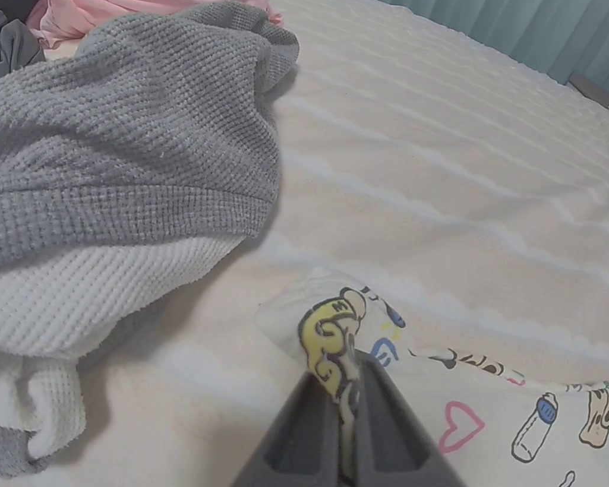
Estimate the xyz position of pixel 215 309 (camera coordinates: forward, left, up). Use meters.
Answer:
(0.149, 0.043, -0.032)

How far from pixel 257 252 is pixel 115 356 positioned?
8.7 cm

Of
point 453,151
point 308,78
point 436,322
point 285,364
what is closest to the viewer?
point 285,364

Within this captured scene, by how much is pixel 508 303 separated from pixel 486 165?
162 millimetres

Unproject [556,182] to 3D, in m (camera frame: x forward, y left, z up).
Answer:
(0.285, -0.295, 0.063)

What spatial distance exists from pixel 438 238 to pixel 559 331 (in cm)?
10.9

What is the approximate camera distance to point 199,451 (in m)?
0.111

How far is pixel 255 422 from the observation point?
0.120 m

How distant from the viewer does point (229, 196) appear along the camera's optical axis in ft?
0.465

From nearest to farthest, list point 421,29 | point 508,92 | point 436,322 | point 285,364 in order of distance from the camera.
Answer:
1. point 285,364
2. point 436,322
3. point 508,92
4. point 421,29

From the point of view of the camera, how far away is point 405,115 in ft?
0.987

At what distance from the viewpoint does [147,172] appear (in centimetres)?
10.4

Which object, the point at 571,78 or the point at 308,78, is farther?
the point at 571,78

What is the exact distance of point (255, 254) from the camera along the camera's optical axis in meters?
0.170

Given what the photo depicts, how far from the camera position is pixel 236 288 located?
15.7 centimetres

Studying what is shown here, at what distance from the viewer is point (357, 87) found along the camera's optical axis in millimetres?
318

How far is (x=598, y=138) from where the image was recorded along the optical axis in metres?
0.454

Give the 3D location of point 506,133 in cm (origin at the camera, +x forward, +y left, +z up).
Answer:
(33.7, -26.7, 14.0)

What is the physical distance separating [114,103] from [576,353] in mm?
282

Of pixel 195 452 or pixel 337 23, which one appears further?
pixel 337 23

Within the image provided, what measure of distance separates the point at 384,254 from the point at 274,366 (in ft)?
0.300

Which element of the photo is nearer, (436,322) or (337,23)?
(436,322)

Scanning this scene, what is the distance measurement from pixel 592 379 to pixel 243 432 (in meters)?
0.212
